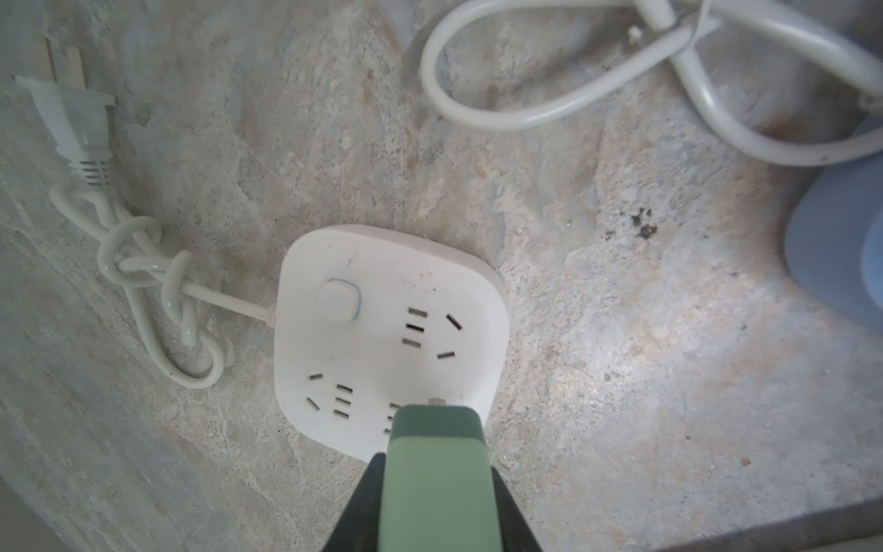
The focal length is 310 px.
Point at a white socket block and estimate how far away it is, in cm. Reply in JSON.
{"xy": [393, 311], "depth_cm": 12.0}
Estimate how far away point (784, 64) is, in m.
0.100
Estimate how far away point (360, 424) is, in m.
0.139
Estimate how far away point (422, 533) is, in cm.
6.3
